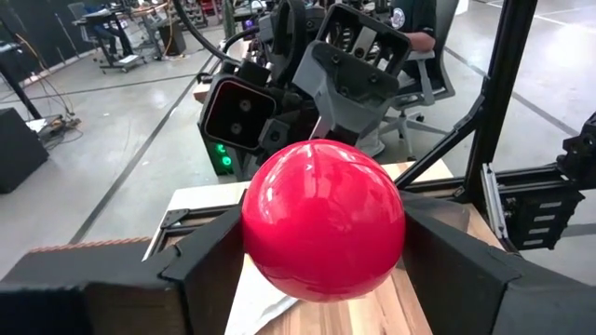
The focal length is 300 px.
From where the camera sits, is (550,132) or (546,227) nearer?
(546,227)

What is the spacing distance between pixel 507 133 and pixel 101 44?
6.687m

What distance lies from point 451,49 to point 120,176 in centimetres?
433.5

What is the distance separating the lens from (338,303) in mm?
539

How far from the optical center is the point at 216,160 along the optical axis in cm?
245.0

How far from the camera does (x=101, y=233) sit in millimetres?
2207

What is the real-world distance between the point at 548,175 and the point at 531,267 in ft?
2.652

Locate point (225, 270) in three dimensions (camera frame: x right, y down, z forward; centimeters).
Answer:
(-2.0, 2.8, 8.3)

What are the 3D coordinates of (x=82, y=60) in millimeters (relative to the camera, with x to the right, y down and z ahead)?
(-4434, -2228, 6086)

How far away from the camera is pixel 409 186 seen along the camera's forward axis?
71.9 cm

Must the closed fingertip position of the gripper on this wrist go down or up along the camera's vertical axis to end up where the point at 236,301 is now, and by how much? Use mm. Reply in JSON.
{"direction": "down", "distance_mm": 226}

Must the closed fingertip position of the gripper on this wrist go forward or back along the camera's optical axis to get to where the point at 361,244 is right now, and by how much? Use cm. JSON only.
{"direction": "back", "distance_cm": 2.0}

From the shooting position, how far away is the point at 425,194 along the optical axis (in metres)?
0.712

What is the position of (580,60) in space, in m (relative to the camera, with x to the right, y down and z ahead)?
(2.976, -1.168, 3.169)

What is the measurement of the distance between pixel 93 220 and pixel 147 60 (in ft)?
16.385

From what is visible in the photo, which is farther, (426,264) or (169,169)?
(169,169)

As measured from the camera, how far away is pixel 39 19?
491.0cm

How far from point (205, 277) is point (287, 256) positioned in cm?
2.8

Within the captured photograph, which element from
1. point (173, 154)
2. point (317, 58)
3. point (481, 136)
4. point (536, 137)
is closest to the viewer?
point (317, 58)

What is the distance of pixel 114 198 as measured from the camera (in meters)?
2.548

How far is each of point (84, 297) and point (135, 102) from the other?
5072 mm

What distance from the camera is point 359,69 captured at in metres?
0.210

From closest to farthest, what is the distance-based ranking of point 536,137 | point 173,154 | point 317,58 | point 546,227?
point 317,58, point 546,227, point 536,137, point 173,154

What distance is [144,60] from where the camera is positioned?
6.198m

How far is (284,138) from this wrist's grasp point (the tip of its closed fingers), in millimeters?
120

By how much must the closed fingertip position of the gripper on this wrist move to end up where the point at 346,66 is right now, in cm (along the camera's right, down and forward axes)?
(2.2, -9.0, 9.7)
